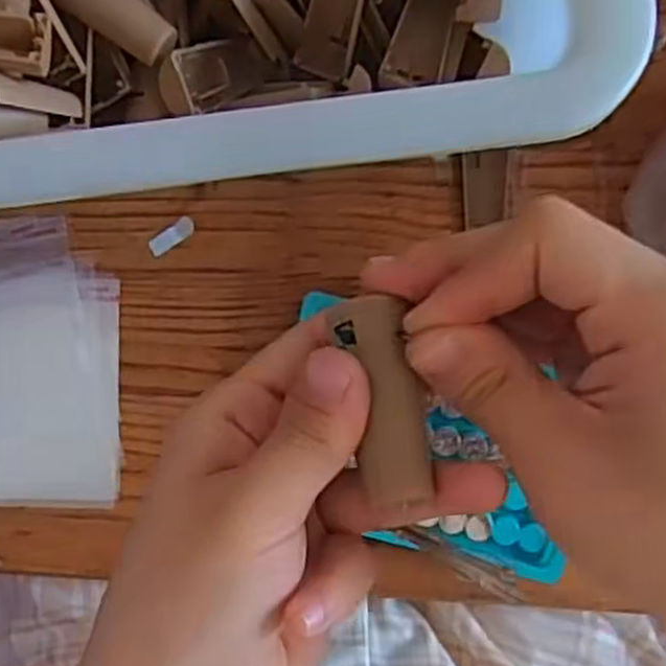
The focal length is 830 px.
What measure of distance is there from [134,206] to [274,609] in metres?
0.220

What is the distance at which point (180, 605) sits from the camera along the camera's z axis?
0.183 metres

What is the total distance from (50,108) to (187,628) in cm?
17.1

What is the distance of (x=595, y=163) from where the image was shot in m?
0.376

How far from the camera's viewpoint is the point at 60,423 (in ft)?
1.155

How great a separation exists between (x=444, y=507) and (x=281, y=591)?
4.4cm

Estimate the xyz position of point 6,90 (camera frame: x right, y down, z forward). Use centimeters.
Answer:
(-9.9, -7.3, 25.0)

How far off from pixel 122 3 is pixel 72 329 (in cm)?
13.9

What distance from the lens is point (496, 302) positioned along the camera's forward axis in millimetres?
190

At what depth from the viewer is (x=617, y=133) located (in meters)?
0.375

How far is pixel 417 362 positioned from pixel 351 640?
0.213 m

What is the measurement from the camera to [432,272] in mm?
201

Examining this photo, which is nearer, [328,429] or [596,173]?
[328,429]

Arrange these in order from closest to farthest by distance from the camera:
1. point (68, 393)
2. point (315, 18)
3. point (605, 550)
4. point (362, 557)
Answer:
point (605, 550), point (362, 557), point (315, 18), point (68, 393)

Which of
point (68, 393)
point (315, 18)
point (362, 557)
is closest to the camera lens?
point (362, 557)

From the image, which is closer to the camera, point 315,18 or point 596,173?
point 315,18

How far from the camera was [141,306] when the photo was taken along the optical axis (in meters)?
0.358

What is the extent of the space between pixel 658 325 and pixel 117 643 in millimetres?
139

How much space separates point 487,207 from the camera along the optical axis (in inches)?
14.42

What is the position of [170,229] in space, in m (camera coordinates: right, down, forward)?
(-0.071, -0.044, 0.359)

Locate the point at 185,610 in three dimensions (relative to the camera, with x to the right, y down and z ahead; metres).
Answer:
(-0.034, 0.064, 0.183)

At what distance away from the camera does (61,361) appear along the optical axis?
35.3 centimetres

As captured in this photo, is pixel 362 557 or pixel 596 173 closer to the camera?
pixel 362 557
